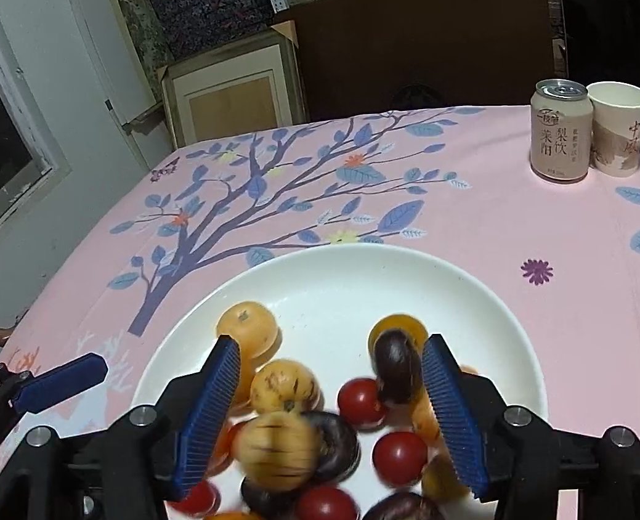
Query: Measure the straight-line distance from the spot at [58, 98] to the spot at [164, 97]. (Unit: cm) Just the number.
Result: 47.8
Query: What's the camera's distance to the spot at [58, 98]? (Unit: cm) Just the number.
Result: 107.0
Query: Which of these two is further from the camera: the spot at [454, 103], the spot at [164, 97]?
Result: spot at [164, 97]
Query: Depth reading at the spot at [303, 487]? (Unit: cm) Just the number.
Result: 17.4
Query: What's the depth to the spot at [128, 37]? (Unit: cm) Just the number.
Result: 125.1
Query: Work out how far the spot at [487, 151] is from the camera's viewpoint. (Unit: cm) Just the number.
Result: 38.7
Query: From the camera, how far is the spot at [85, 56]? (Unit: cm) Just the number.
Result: 111.5
